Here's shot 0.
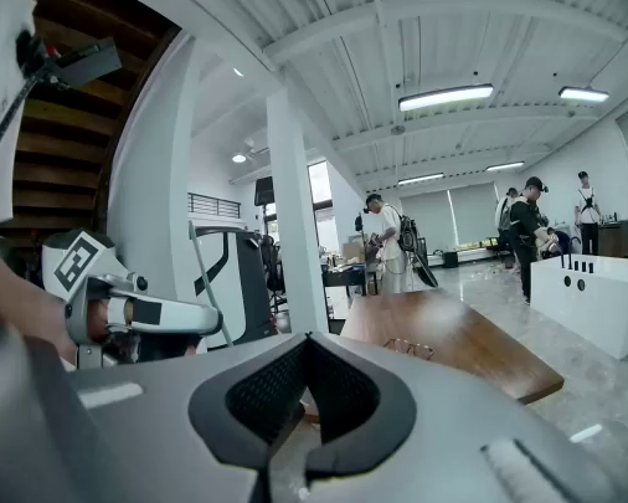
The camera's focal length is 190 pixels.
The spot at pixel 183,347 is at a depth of 0.16 metres.
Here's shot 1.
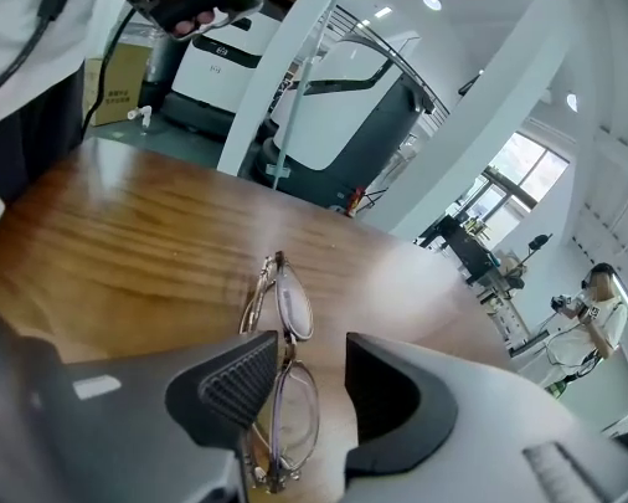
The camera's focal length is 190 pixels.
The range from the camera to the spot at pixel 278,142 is 1.05 metres.
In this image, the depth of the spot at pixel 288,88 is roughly 1.32 metres.
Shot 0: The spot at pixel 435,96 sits 1.45 metres from the camera.
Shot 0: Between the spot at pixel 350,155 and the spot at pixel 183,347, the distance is 4.03 metres.
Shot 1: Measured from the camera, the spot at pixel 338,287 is 0.20 metres away.
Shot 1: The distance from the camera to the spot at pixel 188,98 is 0.90 metres.
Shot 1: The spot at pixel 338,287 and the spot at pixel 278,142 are 1.14 metres apart.
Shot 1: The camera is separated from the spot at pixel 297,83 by 1.24 metres.
